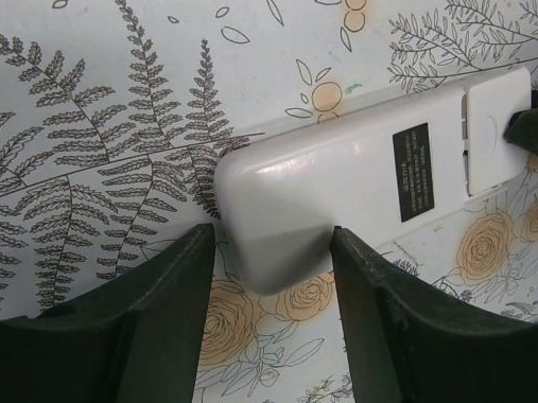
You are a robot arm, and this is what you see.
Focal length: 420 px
The dark label lies ahead of the gripper tips, along the gripper axis, by 3.0 cm.
From the hand's current position, the dark label is to the right.
